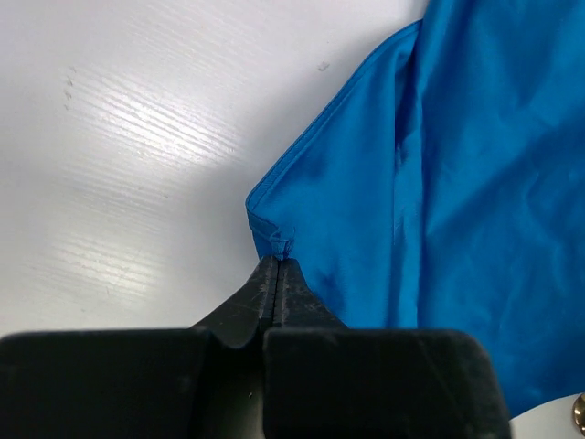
The distance of the point at <349, 57> from the napkin at <439, 183> is about eleven centimetres.
Out of the napkin at <439, 183> and the point at <30, 193>, the one further from the camera is the napkin at <439, 183>.
Comparing how far the point at <549, 22> and the point at <204, 76> are from the camera, the farther is the point at <549, 22>.
